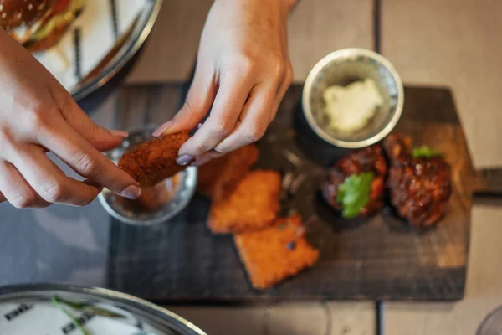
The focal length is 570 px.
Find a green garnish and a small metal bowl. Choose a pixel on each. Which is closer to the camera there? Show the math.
Green garnish: at (89, 308), depth ≈ 40.6 cm
Small metal bowl: at (344, 76), depth ≈ 46.0 cm
Depths: 40.6 < 46.0
Closer to the camera: green garnish
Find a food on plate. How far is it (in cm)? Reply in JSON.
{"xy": [417, 181], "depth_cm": 43.7}
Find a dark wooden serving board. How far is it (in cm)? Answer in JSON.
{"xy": [336, 239], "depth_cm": 45.8}
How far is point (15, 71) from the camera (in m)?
0.34
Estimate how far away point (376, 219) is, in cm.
45.9
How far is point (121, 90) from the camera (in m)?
0.46
